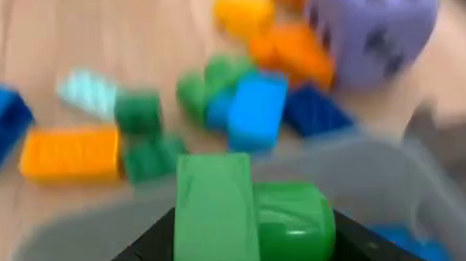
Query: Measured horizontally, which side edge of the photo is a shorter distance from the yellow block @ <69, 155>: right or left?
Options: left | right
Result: left
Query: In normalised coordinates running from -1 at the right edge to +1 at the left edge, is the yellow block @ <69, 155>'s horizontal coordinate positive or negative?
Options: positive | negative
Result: positive
